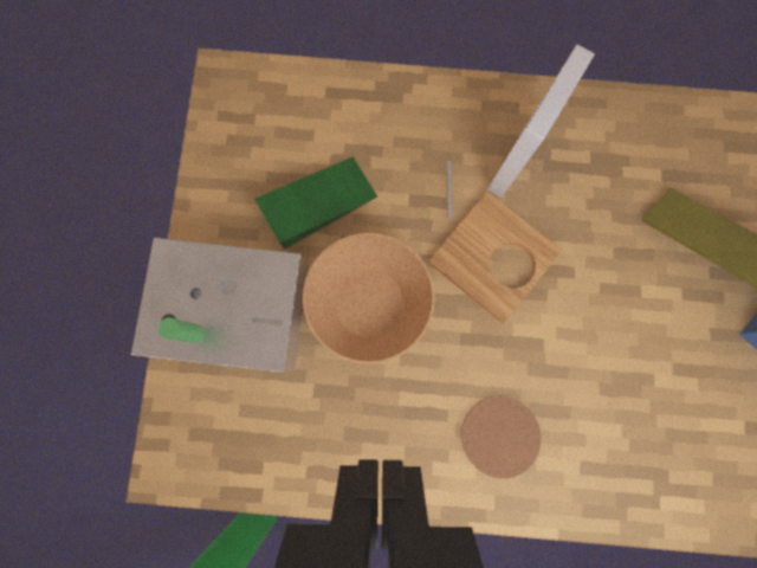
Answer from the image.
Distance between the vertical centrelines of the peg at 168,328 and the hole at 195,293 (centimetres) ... 4.0 centimeters
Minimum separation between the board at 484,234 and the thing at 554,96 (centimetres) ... 0.5 centimeters
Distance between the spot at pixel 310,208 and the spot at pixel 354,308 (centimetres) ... 12.2 centimeters
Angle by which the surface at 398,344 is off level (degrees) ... 63 degrees
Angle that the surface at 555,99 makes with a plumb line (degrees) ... 90 degrees
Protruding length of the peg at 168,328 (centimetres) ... 6.4 centimeters
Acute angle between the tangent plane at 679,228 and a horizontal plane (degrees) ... 20 degrees
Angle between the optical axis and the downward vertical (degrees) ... 10 degrees
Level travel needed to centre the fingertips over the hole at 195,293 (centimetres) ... 21.3 centimeters
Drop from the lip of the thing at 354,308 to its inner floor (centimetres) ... 5.1 centimeters
